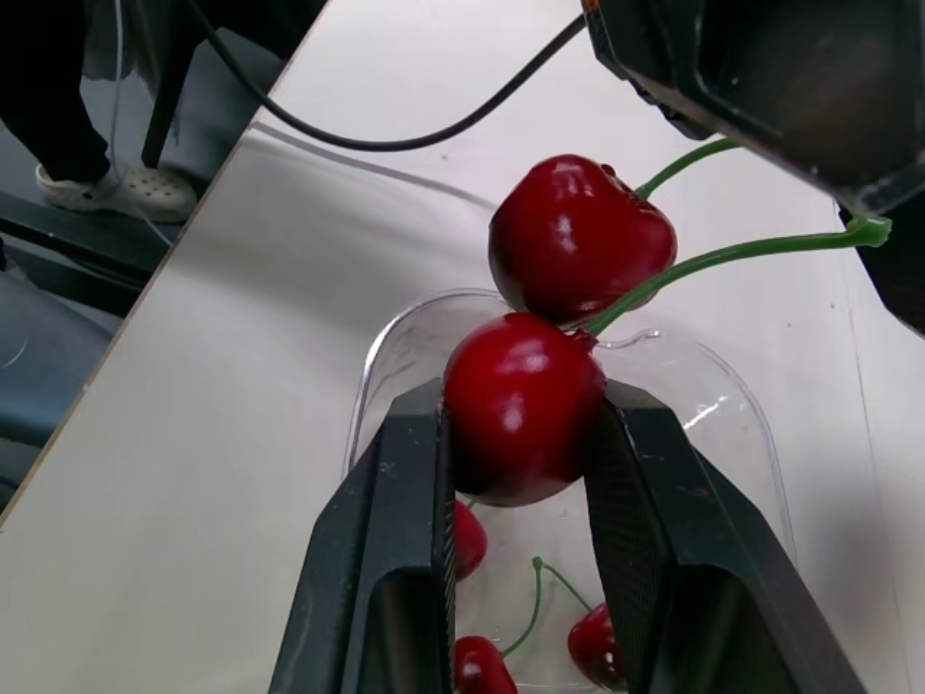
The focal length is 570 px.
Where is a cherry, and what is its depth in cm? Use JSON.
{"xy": [525, 382], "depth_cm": 8.2}
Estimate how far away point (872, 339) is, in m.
0.355
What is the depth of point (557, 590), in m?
0.233
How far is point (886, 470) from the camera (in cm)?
31.0
